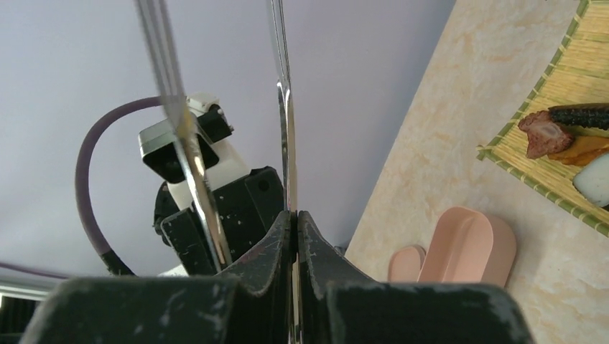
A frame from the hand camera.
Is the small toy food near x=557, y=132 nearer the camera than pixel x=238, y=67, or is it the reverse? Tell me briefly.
The small toy food near x=557, y=132 sits closer.
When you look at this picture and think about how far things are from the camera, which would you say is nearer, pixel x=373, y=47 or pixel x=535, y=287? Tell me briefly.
Pixel x=535, y=287, by the look of it.
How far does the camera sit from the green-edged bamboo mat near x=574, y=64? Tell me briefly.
It's about 348 mm away.
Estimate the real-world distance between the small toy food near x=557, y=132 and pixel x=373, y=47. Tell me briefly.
Approximately 438 mm.
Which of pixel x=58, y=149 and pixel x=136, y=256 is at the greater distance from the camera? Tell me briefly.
I'd go with pixel x=136, y=256.
